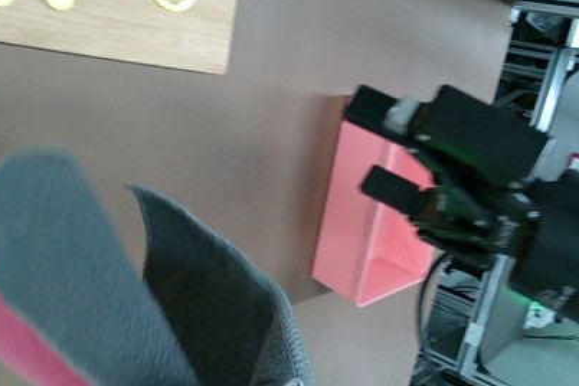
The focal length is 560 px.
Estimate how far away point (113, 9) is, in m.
0.49
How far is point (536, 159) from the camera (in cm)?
31.1
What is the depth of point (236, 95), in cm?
66.0
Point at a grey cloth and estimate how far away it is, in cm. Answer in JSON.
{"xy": [190, 346], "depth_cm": 21.1}
